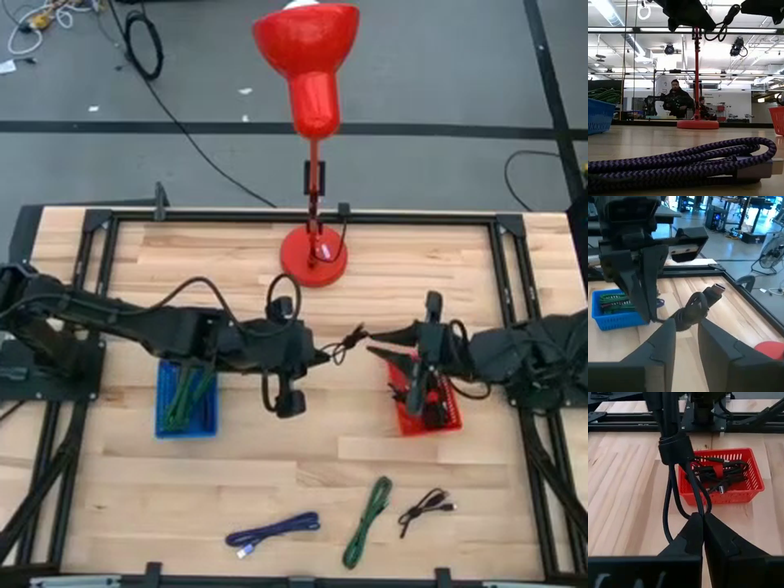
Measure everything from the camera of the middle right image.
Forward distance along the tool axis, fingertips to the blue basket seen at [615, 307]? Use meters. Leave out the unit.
0.325

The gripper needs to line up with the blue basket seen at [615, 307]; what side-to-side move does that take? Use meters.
left 0.157

